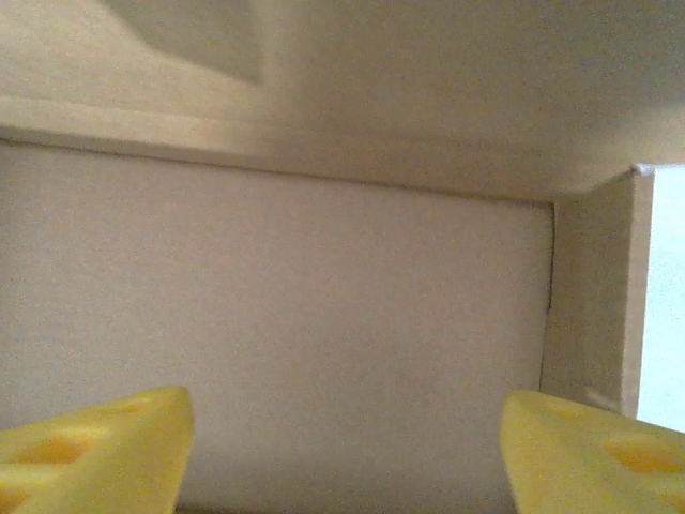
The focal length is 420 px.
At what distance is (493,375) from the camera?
18.7 cm

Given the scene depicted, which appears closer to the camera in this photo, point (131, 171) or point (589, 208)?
point (589, 208)

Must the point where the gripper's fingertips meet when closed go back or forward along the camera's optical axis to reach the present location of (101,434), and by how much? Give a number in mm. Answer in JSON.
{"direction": "back", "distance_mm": 24}

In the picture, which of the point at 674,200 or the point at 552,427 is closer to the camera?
the point at 552,427

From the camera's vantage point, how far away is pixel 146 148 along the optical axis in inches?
6.91

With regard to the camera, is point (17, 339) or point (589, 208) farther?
point (17, 339)

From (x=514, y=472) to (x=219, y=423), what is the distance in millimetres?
137

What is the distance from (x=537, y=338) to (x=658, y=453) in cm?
12.6

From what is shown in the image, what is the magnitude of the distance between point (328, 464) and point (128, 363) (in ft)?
0.329

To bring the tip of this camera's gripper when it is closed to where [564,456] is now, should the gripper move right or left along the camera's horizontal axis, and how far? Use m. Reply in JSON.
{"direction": "right", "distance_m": 0.035}

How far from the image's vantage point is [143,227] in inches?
7.67

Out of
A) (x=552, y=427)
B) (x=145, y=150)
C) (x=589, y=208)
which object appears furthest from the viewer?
(x=145, y=150)

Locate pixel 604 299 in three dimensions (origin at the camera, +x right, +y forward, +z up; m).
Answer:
(0.090, 0.143, -0.014)

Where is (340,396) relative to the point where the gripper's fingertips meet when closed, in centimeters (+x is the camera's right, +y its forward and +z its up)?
(-0.1, 9.3, -2.9)

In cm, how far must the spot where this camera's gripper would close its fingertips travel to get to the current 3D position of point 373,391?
9.8

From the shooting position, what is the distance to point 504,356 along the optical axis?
7.38 inches

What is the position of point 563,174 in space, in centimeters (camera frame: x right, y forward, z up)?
(7.5, 14.0, 2.8)

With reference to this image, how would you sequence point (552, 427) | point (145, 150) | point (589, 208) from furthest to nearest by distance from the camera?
1. point (145, 150)
2. point (589, 208)
3. point (552, 427)

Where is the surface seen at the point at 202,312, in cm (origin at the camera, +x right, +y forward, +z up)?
(-6.3, 19.1, -2.5)

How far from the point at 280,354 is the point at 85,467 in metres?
0.130

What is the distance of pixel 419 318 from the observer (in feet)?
0.622

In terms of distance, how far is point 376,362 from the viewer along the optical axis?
18.8 centimetres

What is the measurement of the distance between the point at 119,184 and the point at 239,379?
0.351 feet

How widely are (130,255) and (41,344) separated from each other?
2.25 inches

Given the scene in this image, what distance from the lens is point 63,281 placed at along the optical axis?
7.61 inches

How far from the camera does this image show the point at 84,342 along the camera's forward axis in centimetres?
19.1

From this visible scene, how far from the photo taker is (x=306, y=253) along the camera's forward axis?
0.633ft
